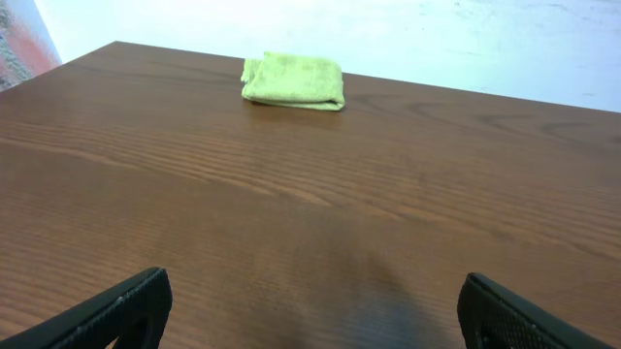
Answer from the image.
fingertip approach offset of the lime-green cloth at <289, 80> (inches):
16.3
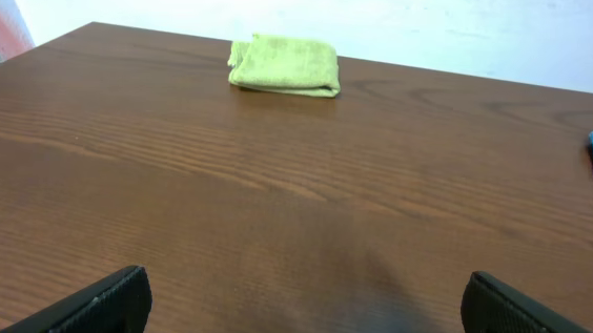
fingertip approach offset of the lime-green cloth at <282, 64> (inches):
16.4
